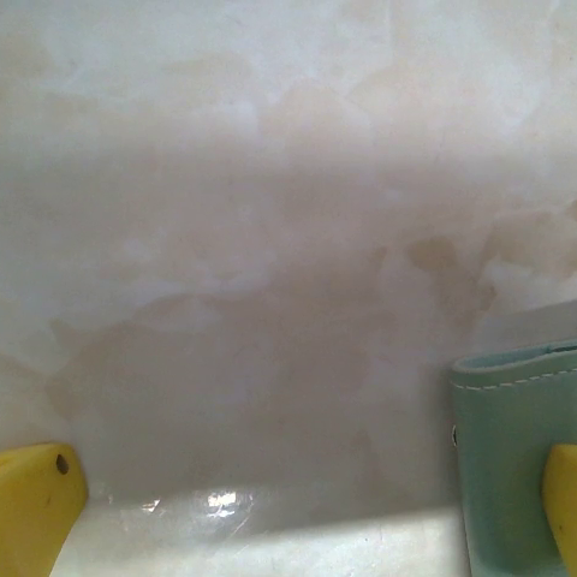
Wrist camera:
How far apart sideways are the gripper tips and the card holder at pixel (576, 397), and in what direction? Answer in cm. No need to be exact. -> right by 5
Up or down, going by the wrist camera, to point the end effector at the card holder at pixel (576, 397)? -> up
